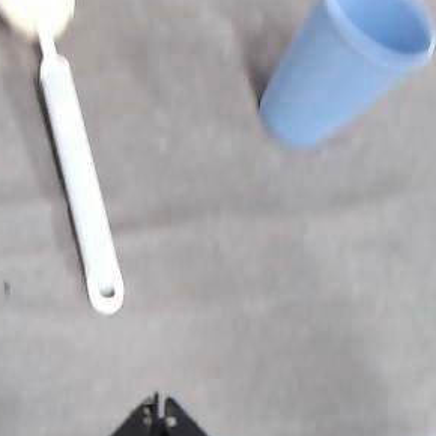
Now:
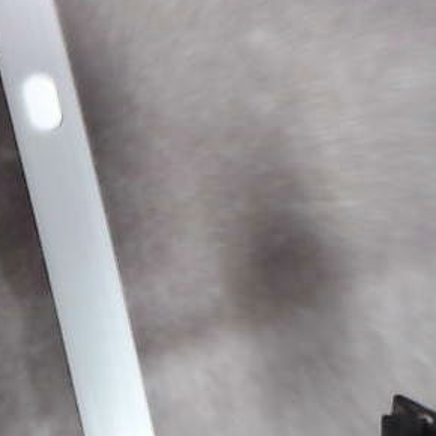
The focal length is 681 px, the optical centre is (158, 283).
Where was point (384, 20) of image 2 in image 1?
[215, 118]
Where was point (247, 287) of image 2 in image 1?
[156, 213]
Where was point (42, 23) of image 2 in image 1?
[67, 89]
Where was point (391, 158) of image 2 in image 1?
[221, 172]
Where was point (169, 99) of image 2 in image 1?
[118, 134]
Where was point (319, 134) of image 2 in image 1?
[187, 157]
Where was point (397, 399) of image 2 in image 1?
on the gripper
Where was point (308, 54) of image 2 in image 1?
[181, 126]
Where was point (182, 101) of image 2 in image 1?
[124, 135]
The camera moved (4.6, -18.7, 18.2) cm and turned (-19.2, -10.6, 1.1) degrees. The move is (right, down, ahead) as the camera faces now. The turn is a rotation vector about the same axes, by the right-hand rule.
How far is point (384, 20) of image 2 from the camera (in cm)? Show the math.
Same point in image 1: (215, 118)
Lens distortion: small
With the camera's turn undone = (215, 118) rotated by (19.2, 10.6, -1.1) degrees = (360, -172)
Parallax in y = -172 - 20 = -192 px
Pixels from centre = -172 - 283 = -455 px
Depth = (focal length * move down - pixels from centre * move ahead) / parallax = (681 * (-18.7) - (-455) * 18.2) / (-192) = (-12734.7 - (-8281)) / (-192) = -4453.7 / (-192) = 23.2 cm
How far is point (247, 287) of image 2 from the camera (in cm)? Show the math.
Same point in image 1: (156, 213)
Lens distortion: small
With the camera's turn undone = (156, 213) rotated by (19.2, 10.6, -1.1) degrees = (287, -41)
Parallax in y = -41 - 287 = -328 px
Pixels from centre = -41 - 283 = -324 px
Depth = (focal length * move down - pixels from centre * move ahead) / parallax = (681 * (-18.7) - (-324) * 18.2) / (-328) = (-12734.7 - (-5896.8)) / (-328) = -6837.9 / (-328) = 20.8 cm
